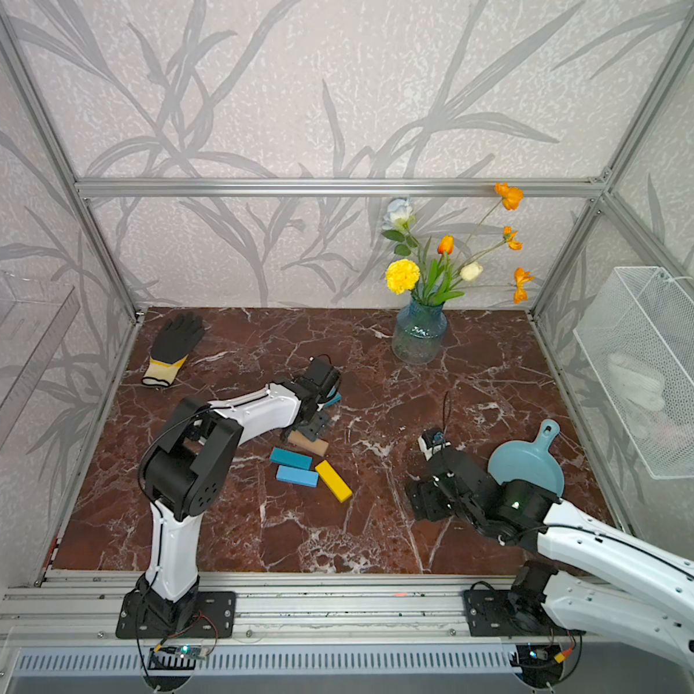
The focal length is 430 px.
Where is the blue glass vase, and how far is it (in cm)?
(418, 334), 102.7 cm
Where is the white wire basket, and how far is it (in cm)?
(664, 379), 78.1 cm
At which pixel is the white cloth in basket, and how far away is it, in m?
(637, 384), 0.772 m
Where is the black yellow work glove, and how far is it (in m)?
(177, 338), 1.158 m
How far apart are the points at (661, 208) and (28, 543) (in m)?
1.41
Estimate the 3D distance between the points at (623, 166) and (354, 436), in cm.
82.4
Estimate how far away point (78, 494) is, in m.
0.90
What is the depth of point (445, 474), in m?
0.62
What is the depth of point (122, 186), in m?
0.96
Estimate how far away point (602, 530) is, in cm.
51.0
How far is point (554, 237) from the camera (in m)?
1.09
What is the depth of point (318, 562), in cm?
80.8
